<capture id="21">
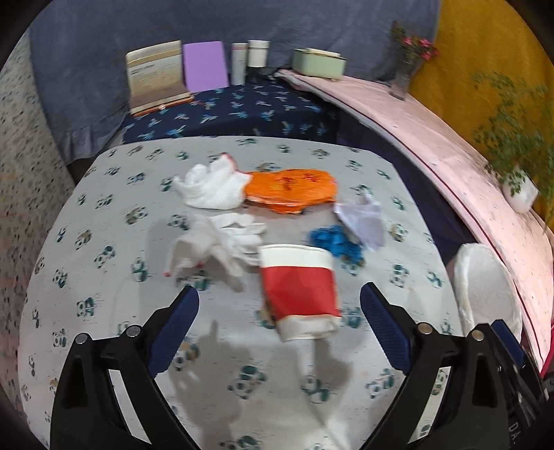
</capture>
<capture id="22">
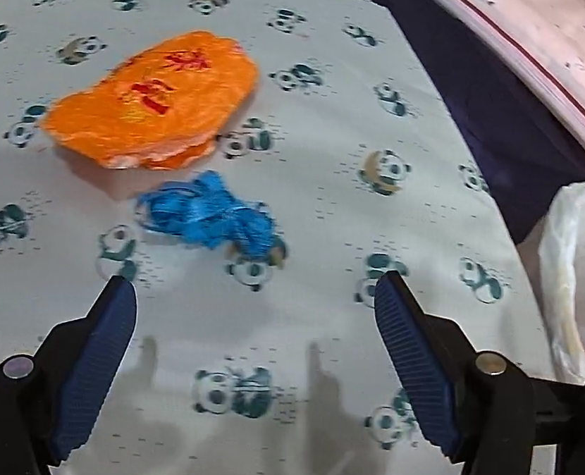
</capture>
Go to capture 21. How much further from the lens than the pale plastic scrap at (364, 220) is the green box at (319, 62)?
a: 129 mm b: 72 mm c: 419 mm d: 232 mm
c
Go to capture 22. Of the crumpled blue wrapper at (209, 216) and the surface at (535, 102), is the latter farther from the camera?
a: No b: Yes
b
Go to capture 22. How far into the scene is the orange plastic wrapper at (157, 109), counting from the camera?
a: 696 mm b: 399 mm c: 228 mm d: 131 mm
c
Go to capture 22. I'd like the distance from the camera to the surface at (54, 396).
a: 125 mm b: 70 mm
b
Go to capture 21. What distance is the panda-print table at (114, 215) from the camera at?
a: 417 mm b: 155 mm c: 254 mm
c
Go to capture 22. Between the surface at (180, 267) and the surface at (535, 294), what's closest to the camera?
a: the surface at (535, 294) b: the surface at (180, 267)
b
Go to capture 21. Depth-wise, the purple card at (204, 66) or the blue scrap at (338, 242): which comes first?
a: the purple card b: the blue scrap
b
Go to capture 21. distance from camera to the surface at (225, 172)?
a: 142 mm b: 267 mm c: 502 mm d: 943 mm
b
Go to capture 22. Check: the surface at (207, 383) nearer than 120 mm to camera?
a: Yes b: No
b
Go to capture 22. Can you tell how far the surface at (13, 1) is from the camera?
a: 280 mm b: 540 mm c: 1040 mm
a
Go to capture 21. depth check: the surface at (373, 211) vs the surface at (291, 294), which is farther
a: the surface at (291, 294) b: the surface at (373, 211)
b
